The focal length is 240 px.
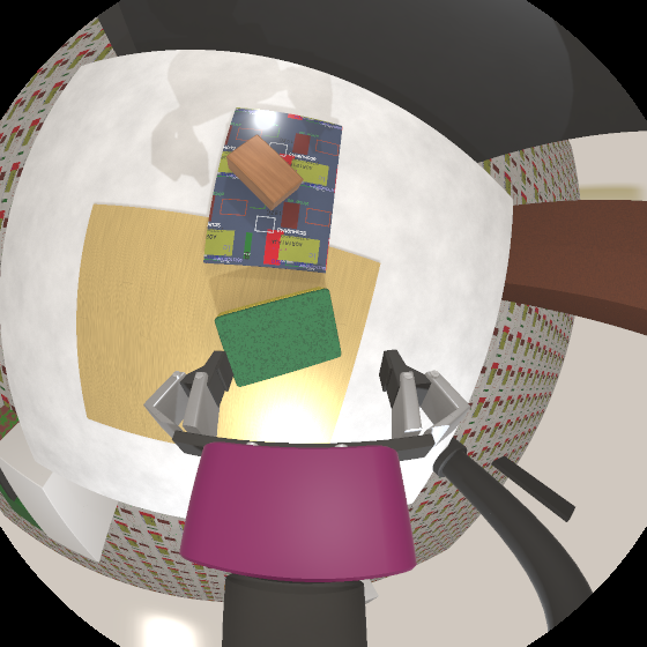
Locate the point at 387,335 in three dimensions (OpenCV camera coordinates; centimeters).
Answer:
(8.3, 1.6, 30.1)

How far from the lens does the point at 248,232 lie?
0.214 m

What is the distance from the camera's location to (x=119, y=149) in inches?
5.87

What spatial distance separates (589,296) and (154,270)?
1241 millimetres

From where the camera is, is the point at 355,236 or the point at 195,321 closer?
the point at 195,321

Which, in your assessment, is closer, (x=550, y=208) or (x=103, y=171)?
(x=103, y=171)

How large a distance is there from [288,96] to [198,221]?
0.194 metres

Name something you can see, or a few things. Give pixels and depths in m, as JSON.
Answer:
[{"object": "sponge", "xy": [279, 335], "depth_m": 0.225}, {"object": "block", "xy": [263, 171], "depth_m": 0.177}, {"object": "book", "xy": [294, 218], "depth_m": 0.224}]

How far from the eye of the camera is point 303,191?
0.220 metres

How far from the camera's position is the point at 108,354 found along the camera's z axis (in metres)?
0.196

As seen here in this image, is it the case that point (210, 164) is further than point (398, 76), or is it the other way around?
point (398, 76)

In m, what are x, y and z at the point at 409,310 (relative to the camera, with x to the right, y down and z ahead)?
(0.115, -0.018, 0.304)

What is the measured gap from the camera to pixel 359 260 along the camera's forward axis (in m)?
0.265

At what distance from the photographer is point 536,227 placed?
73.7 centimetres

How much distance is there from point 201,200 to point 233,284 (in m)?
0.099

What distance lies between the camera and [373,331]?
0.961ft

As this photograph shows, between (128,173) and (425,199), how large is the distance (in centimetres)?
37.8

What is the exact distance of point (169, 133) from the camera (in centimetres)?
16.7
